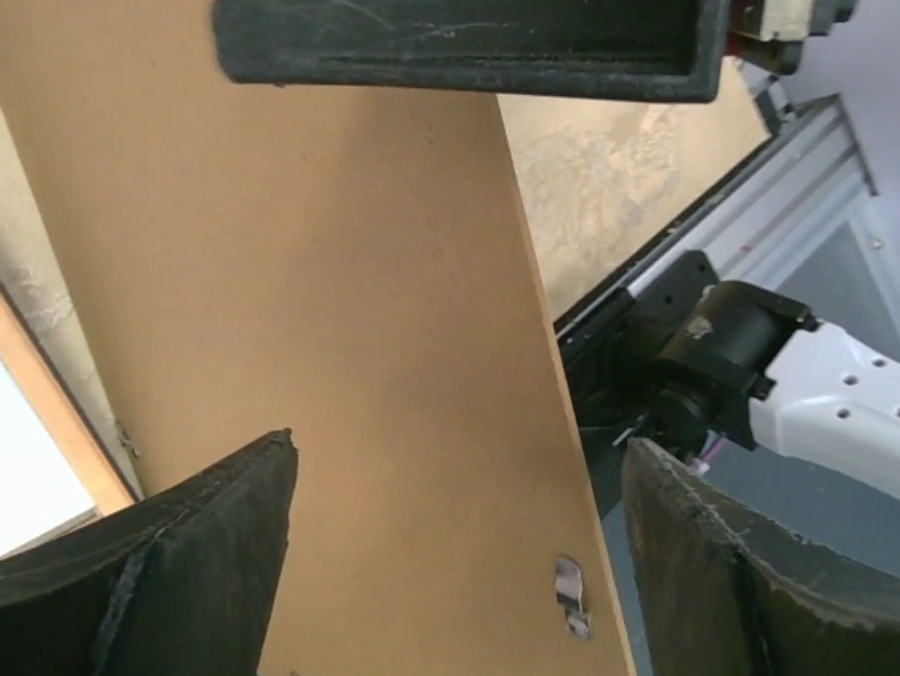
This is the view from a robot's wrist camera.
Find the left/right offset of the brown backing board seen at x=284, y=225 relative to the tips of the gripper. I need it in cm.
left by 5.4
How far should the hand move laterally to line up with the small metal clip seen at x=568, y=582? I need it in cm.
right by 2.6
Along the approach vector, what's the offset from the TCP to the brown backing board seen at x=284, y=225? I need it in cm. Leave out the unit.
7.8
